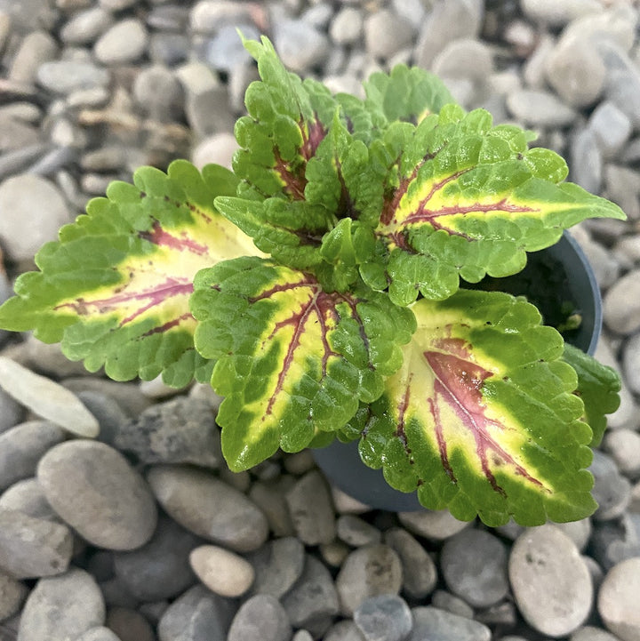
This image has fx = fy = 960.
For the flat oval stone seen at column 98, row 494, the width is 29 mm.
For the variegated leaf seen at column 472, row 206, the width is 60 mm.
Based on the photo, the length of the black plastic pot is estimated at 110 mm.
The maximum extent of the flat oval stone seen at column 98, row 494 is roughly 46 mm.
